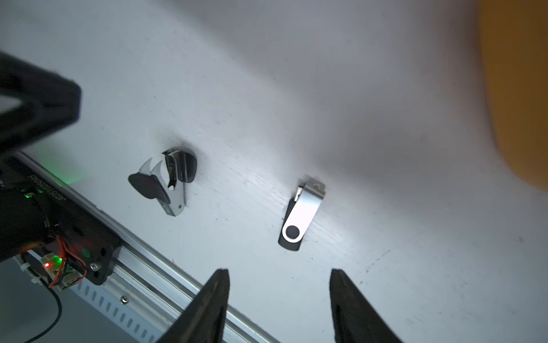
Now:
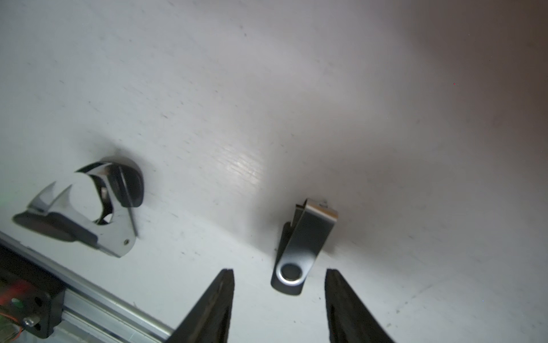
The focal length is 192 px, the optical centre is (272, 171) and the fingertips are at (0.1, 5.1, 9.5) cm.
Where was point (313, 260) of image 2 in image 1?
[308, 224]
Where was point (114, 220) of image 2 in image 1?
[176, 189]
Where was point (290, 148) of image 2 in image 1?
[296, 148]
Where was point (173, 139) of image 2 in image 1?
[221, 137]
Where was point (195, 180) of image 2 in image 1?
[232, 166]
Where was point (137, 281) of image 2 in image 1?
[179, 240]
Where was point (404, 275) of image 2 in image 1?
[370, 242]
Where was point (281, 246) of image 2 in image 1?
[286, 215]
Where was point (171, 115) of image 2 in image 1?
[223, 122]
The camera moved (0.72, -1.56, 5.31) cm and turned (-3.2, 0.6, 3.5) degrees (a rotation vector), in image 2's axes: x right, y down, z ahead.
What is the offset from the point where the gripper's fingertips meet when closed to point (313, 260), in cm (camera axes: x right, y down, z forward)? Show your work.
In image 1: (308, 224)
Lens distortion: small
Without the rotation = (308, 224) rotated by (3.2, -0.6, -3.5) degrees = (308, 210)
Parallax in y = 210 - 260 = -50 px
Pixels from centre = 210 - 171 = 39 px
Depth = (focal length * move down - pixels from centre * move ahead) / parallax = (192 * (-1.56) - 39 * 5.31) / (-50) = (-299.52 - 207.09) / (-50) = -506.61 / (-50) = 10.1 cm
Right of the camera ≈ 2.1 cm
Down from the camera ≈ 4.4 cm
From the fingertips = (right, down, depth) - fingertips = (2.1, 4.4, 10.1) - (0.1, 5.1, 9.5) = (2.0, -0.7, 0.6) cm
Between the fingers? maybe
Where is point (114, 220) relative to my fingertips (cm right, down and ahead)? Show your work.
In image 1: (176, 189)
Lens distortion: small
Without the rotation = (176, 189) rotated by (3.2, -0.6, -3.5) degrees = (175, 184)
Parallax in x = 175 - 114 = 61 px
Pixels from centre = 175 - 272 = -97 px
Depth = (focal length * move right - pixels from centre * move ahead) / parallax = (192 * 0.72 - (-97) * 5.31) / 61 = (138.24 - (-515.07)) / 61 = 653.31 / 61 = 10.7 cm
Right of the camera ≈ -8.8 cm
Down from the camera ≈ 2.5 cm
From the fingertips = (right, down, depth) - fingertips = (-8.8, 2.5, 10.7) - (0.1, 5.1, 9.5) = (-8.9, -2.6, 1.2) cm
Between the fingers? no
